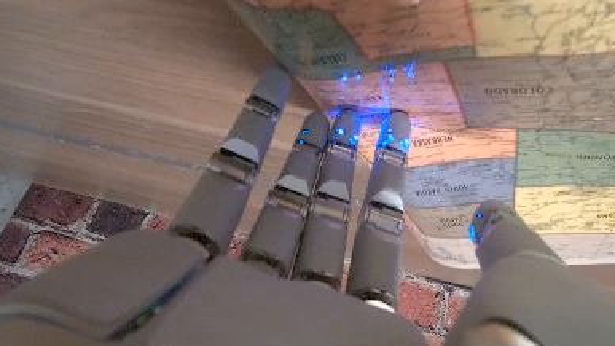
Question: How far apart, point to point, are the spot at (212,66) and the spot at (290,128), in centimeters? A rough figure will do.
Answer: 6cm

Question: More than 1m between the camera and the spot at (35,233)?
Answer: no

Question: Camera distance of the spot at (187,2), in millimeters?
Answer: 157mm

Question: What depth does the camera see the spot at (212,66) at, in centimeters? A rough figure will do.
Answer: 19cm

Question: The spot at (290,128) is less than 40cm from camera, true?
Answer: yes

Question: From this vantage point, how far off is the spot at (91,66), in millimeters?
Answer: 236mm

